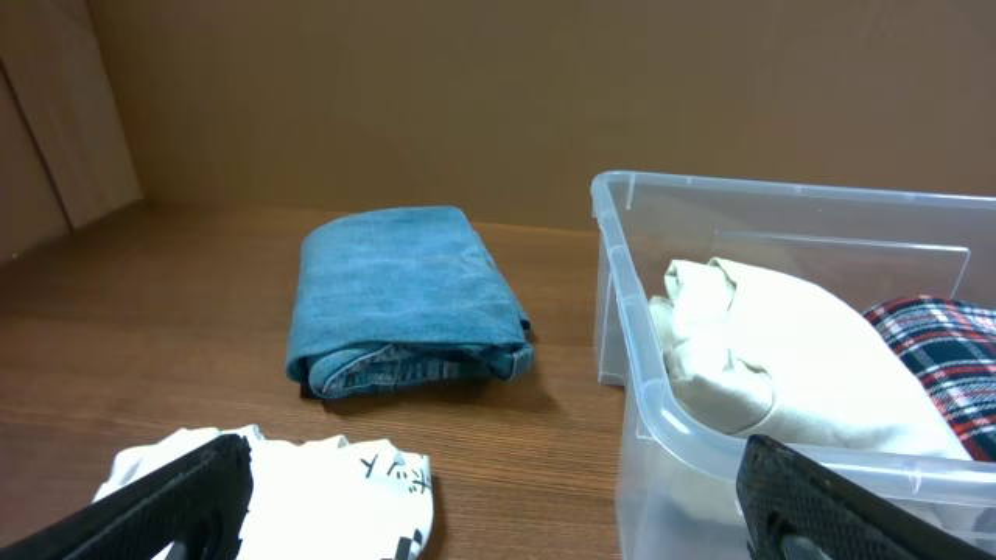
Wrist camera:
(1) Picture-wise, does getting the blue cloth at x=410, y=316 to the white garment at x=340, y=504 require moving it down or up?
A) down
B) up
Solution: A)
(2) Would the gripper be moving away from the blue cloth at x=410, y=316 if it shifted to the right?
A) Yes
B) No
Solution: A)
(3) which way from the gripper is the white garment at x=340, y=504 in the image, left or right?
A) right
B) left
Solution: B)
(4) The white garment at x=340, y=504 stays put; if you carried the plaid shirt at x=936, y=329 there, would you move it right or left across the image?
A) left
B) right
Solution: A)
